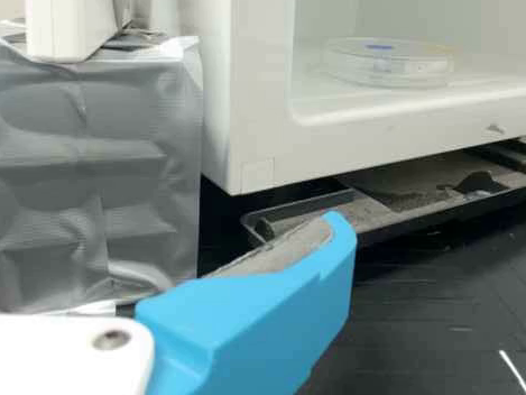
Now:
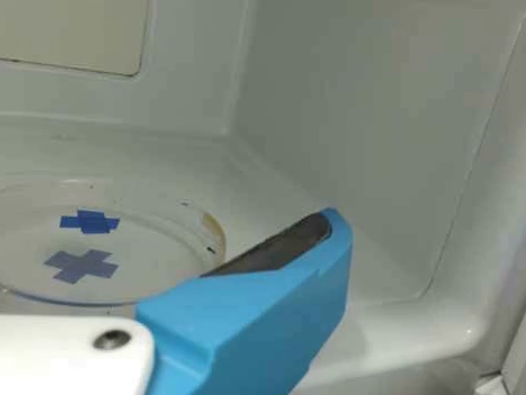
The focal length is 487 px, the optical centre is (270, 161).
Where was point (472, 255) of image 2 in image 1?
out of view
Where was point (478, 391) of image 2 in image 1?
out of view
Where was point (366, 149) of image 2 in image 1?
[487, 2]
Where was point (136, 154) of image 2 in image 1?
[314, 45]
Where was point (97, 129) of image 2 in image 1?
hidden
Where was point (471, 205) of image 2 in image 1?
out of view
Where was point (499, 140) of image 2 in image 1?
out of view
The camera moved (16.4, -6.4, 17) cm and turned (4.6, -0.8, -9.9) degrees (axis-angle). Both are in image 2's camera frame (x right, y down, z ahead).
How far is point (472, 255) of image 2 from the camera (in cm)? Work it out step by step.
Same point in image 1: out of view, so can't triangulate
Depth ≈ 20.9 cm
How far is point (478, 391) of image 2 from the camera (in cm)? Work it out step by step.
Same point in image 1: out of view, so can't triangulate
Depth ≈ 21.6 cm
